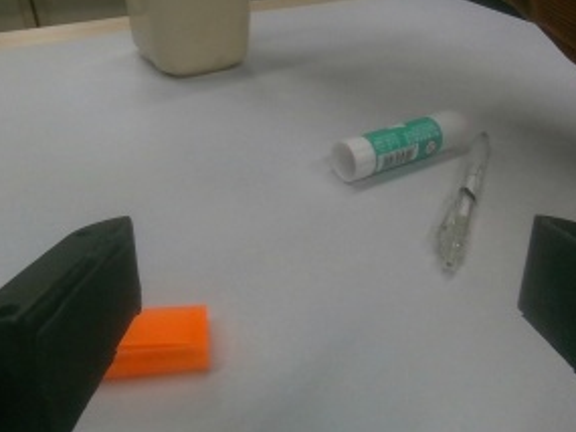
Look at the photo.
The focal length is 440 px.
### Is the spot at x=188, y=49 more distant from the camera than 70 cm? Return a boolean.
False

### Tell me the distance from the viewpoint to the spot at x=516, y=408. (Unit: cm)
17.0 cm

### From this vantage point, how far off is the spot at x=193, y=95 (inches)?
13.1 in

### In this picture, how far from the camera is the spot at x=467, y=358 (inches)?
7.3 in

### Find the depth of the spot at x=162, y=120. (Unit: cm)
30.2 cm

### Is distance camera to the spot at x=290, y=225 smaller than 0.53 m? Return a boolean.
True

